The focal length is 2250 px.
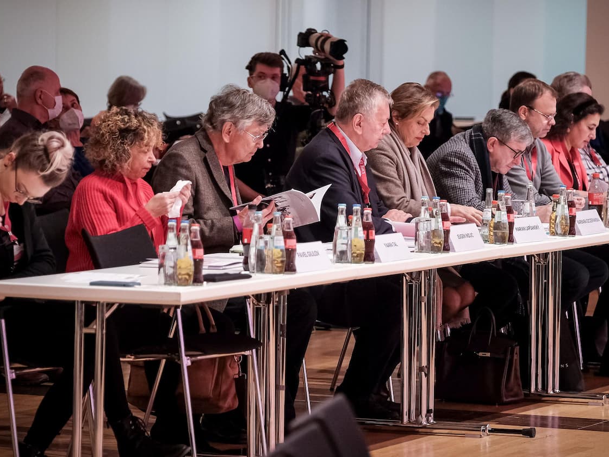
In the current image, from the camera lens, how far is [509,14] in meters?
20.4

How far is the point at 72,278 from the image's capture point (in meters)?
6.18

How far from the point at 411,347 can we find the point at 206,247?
0.93 metres

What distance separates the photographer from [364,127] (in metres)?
8.56

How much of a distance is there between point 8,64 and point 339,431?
36.2 feet

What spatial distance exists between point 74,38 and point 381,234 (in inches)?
285

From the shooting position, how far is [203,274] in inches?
241

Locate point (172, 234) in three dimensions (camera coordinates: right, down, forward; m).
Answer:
(-0.36, 0.02, 6.08)

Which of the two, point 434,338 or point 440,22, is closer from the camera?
point 434,338

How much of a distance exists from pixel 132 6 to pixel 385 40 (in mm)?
4543

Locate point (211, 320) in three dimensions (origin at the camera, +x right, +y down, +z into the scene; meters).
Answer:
(-0.31, 0.30, 7.43)

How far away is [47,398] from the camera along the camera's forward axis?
7005mm

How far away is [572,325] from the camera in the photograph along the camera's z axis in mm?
10229

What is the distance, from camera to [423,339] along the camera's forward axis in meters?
8.29

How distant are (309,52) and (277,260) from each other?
35.1 ft

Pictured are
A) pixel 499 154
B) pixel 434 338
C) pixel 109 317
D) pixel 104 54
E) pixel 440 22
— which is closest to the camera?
pixel 109 317

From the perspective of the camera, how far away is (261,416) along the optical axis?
6.95 meters

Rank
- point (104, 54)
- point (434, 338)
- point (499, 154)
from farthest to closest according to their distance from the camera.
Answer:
point (104, 54), point (499, 154), point (434, 338)

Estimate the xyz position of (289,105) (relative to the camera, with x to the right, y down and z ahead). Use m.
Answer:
(-0.08, -0.65, 11.90)

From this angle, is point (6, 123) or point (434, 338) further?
point (6, 123)

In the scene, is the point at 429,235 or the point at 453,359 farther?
the point at 453,359

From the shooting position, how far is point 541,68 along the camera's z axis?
2052 cm

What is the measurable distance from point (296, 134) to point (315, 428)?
928 cm
